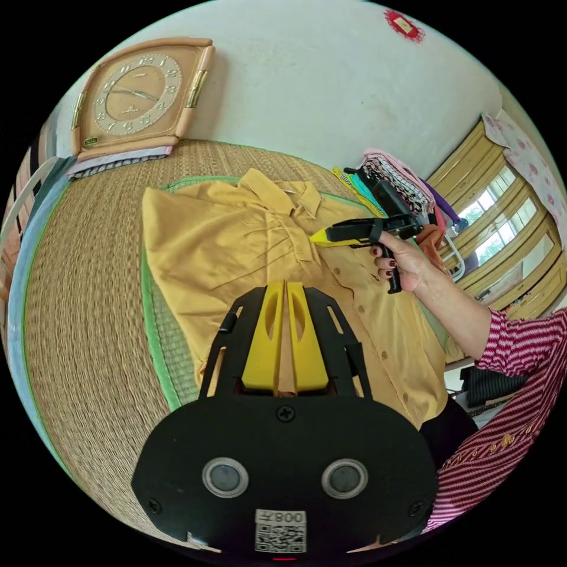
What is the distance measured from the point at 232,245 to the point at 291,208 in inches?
6.68

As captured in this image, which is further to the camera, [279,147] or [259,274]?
[279,147]

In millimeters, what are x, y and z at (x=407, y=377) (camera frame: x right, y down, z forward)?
(267, 193, 278)

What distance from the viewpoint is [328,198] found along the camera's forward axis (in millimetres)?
478

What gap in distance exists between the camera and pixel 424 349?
354 mm

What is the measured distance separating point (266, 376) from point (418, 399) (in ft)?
1.39

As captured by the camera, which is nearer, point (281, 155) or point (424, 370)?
point (424, 370)

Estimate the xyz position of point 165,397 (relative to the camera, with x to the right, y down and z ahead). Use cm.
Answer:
(-12.6, 11.1, 12.2)

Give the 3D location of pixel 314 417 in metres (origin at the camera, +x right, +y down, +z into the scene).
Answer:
(0.009, 0.043, 0.046)

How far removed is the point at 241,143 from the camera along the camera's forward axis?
0.45 metres

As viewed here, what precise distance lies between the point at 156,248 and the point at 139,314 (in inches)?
3.55

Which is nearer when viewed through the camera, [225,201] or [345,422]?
[345,422]

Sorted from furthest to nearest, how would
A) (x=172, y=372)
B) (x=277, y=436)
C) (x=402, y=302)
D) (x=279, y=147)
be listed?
(x=279, y=147), (x=402, y=302), (x=172, y=372), (x=277, y=436)

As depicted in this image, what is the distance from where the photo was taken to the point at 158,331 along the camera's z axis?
14.9cm

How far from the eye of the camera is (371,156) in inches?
21.55

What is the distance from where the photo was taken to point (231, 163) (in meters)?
0.37

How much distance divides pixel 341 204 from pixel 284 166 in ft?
0.78

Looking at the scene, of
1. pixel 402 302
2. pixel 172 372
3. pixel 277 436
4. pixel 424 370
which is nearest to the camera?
pixel 277 436

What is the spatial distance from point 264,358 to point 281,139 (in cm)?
75.3

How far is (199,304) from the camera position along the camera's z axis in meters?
0.18

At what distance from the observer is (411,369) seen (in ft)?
0.97

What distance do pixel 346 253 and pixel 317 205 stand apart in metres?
0.16

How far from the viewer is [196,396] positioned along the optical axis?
139mm
